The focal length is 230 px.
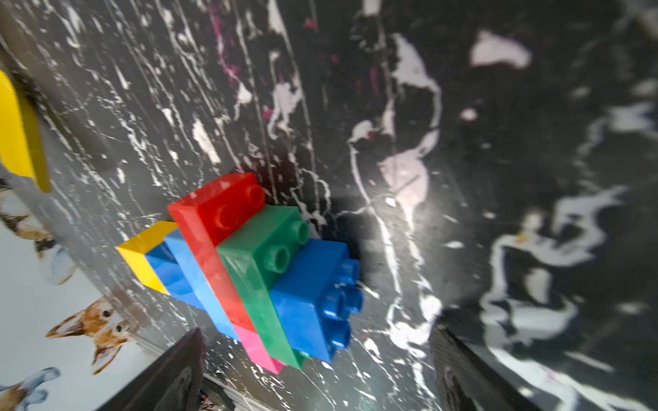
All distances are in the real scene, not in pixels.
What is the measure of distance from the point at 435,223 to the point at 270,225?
0.193 feet

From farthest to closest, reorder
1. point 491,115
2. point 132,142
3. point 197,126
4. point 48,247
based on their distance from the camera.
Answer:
point 48,247
point 132,142
point 197,126
point 491,115

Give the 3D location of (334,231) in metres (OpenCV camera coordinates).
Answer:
(0.006, 0.009, 0.099)

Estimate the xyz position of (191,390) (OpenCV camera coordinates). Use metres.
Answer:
(-0.045, 0.060, 0.081)

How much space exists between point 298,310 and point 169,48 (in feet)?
0.360

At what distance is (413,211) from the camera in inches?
3.06

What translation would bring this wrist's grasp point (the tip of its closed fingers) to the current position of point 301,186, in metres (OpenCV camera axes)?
(-0.008, -0.059, 0.001)

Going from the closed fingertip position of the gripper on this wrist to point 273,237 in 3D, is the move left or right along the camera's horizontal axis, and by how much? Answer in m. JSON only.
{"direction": "left", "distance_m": 0.018}

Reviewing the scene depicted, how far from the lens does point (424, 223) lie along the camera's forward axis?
0.255 feet

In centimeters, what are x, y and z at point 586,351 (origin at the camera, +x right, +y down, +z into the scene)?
(8.4, 4.2, 7.2)

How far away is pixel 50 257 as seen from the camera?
50.3 centimetres

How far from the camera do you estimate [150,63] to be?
0.104m

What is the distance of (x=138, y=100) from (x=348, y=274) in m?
0.135

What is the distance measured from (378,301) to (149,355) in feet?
2.467

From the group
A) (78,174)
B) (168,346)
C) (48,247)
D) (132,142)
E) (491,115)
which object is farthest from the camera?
(48,247)

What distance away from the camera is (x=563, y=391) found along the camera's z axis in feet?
0.272

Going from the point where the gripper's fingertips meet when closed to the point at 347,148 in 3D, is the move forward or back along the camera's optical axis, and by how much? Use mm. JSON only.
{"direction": "back", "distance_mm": 17}

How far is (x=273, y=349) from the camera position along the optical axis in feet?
0.337

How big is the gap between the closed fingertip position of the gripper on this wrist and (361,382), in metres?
0.080

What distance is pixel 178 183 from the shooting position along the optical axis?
0.140m

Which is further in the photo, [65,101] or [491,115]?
[65,101]

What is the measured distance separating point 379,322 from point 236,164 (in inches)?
3.89

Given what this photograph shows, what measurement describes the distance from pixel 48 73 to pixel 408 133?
0.232 metres

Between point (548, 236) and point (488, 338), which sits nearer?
point (548, 236)

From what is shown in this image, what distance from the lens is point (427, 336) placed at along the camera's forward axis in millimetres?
101

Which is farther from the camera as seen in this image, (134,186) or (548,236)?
(134,186)

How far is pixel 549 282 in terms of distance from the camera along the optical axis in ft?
0.223
